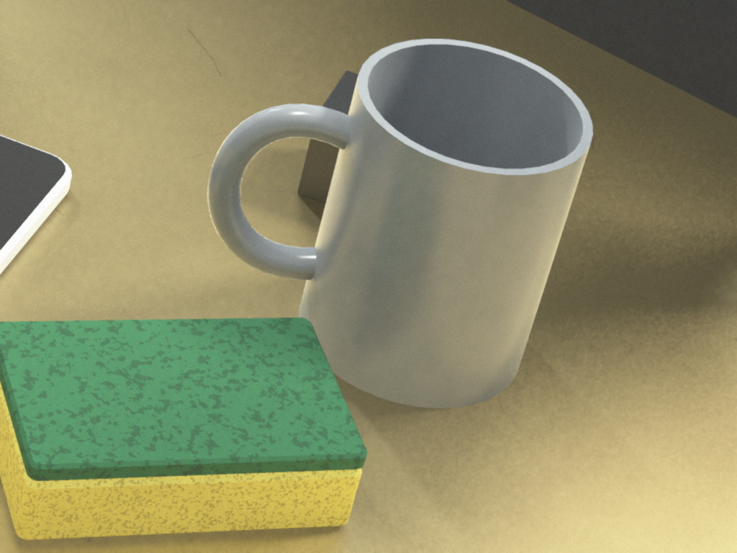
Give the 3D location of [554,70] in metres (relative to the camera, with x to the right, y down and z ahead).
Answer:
(0.069, -0.077, 0.959)

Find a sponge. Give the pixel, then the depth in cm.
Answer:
(172, 428), 70.1 cm

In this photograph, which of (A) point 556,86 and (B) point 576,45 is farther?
(B) point 576,45

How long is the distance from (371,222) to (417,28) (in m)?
0.225

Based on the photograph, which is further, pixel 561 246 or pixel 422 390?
pixel 561 246

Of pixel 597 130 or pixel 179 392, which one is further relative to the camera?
pixel 597 130

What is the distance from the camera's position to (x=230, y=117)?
885 millimetres

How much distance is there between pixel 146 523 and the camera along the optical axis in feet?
2.300

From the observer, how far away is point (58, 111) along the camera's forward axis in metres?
0.864

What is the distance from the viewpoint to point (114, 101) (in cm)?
87.7

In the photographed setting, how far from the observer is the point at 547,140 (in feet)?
2.576

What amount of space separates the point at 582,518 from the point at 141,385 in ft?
0.451

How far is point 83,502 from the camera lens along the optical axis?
0.689 metres

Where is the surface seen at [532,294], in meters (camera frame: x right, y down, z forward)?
(0.049, 0.005, 0.771)

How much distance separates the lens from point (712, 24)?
1111 millimetres

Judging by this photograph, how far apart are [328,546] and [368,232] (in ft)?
0.312

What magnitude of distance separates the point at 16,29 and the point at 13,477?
25.0 centimetres

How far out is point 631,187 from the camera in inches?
35.61
